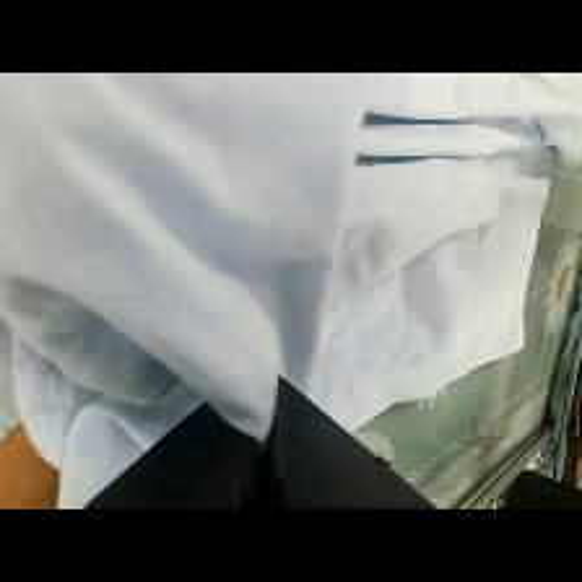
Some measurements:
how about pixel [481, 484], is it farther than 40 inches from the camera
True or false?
false

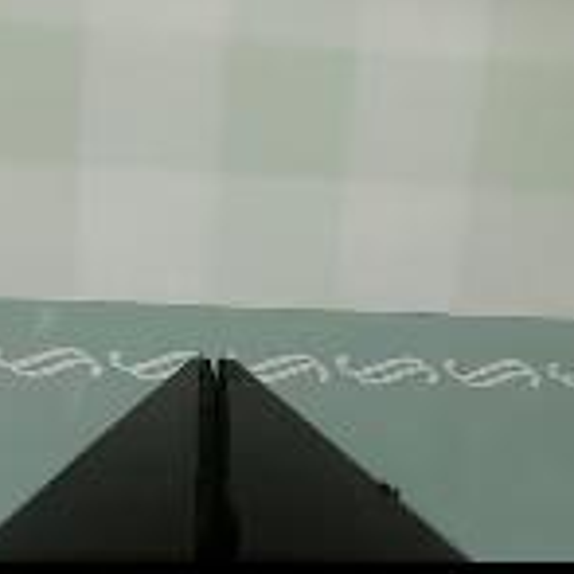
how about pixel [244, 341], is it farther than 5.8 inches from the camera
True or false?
true

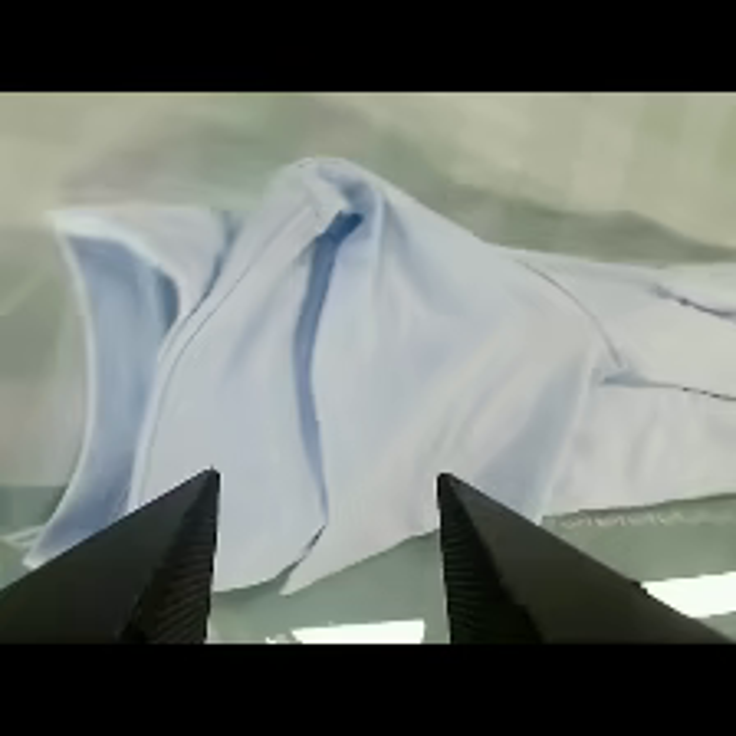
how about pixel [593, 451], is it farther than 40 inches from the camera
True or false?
false

